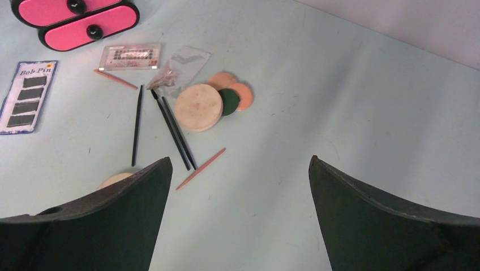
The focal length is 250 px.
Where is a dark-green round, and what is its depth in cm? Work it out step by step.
Position in the image: (230, 99)
Opposite edges: (228, 88), (231, 113)
Size in pixels = √((231 - 228)² + (113 - 88)²) = 25 px
True size ≈ 4.7 cm
Distance = focal length · true size / size in pixels = 250 · 4.7 / 25 = 47.0 cm
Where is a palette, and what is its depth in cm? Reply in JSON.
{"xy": [34, 73], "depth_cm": 48.9}
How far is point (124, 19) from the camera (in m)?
0.515
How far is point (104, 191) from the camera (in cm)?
9.3
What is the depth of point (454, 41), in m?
0.482
